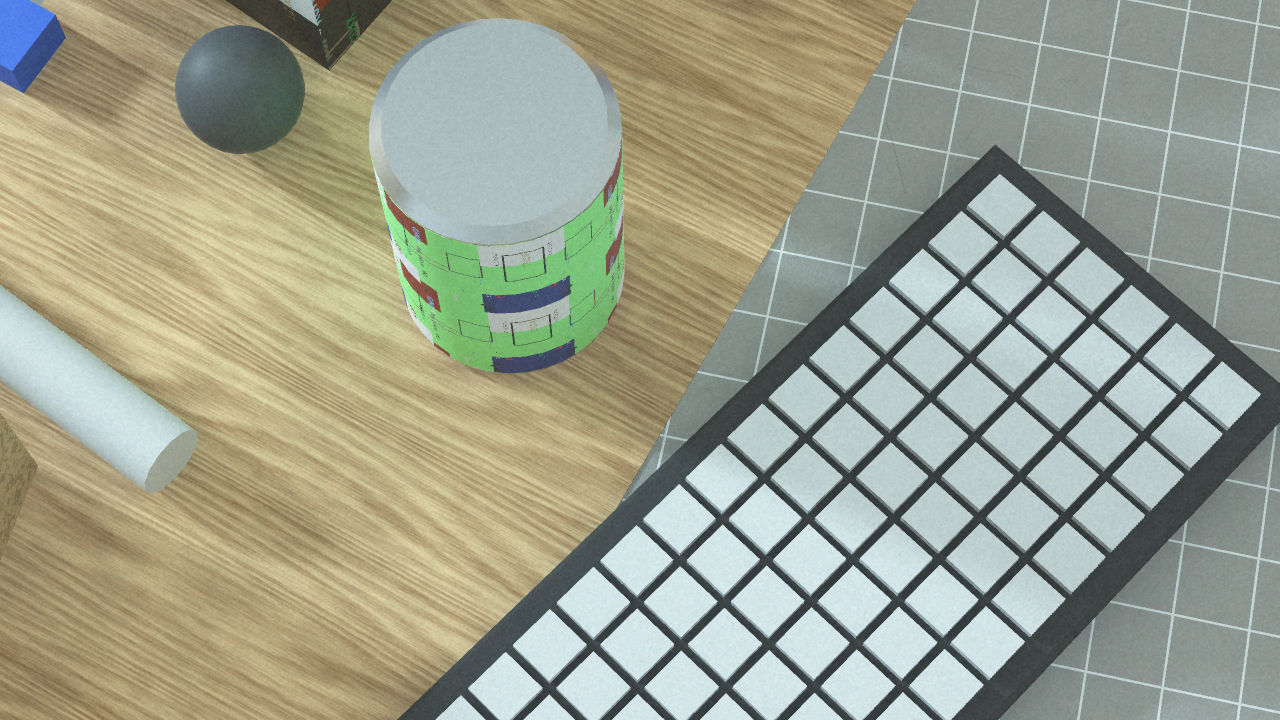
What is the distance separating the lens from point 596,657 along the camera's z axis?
73.4cm

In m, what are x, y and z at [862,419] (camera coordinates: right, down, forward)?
(0.071, 0.019, 0.763)

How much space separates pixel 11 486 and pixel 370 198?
153 millimetres

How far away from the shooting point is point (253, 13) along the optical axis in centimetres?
83.0

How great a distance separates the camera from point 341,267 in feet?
2.63

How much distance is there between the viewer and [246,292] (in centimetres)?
79.8

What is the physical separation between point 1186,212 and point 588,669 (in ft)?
0.85

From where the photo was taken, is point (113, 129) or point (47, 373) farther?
point (113, 129)

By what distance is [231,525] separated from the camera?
2.519 ft

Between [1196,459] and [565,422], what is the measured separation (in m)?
0.20

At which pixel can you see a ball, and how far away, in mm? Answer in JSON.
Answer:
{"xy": [239, 89], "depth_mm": 780}

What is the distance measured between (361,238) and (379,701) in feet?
0.52

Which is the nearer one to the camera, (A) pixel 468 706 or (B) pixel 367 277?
(A) pixel 468 706

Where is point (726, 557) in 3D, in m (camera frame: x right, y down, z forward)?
(0.027, 0.061, 0.746)

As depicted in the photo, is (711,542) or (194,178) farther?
(194,178)

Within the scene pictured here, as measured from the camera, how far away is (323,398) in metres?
0.78

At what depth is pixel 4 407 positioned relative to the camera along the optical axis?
0.78 m

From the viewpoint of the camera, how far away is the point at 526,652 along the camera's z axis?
73.5 cm
